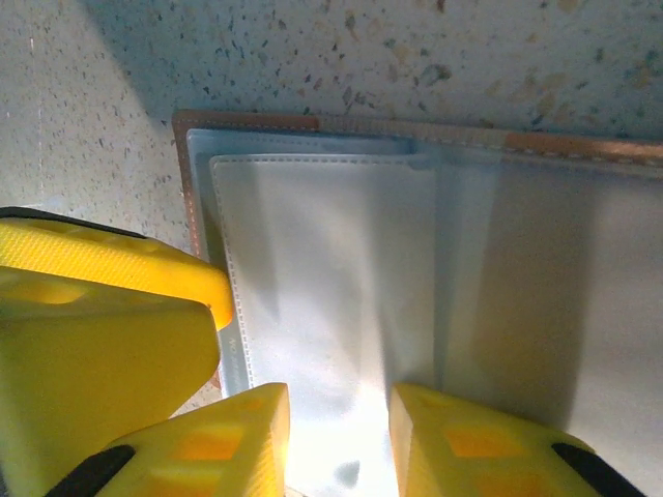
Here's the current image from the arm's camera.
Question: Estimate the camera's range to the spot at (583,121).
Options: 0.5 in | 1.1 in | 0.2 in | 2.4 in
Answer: 2.4 in

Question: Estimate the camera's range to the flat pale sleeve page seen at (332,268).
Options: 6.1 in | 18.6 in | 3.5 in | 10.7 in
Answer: 3.5 in

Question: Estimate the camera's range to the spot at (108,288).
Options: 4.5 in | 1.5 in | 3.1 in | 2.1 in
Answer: 3.1 in

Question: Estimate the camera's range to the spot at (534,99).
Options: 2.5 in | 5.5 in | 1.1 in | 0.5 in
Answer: 2.5 in

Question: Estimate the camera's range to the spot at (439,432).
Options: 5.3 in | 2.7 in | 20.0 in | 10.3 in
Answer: 2.7 in

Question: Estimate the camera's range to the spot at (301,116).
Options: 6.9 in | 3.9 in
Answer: 3.9 in

